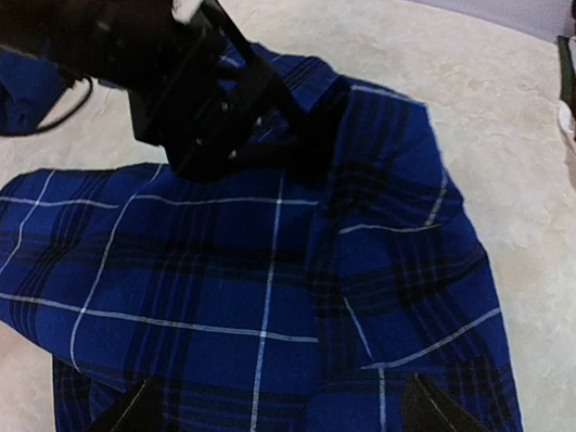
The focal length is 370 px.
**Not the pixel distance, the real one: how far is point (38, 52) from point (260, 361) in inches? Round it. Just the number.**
8

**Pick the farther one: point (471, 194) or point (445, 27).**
point (445, 27)

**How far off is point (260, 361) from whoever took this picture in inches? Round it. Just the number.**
8

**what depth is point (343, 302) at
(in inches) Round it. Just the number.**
9

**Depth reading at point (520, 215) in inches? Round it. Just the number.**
11

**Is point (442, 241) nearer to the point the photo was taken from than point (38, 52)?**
no

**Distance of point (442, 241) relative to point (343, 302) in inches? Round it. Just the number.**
3

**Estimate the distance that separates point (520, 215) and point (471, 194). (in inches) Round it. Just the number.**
2

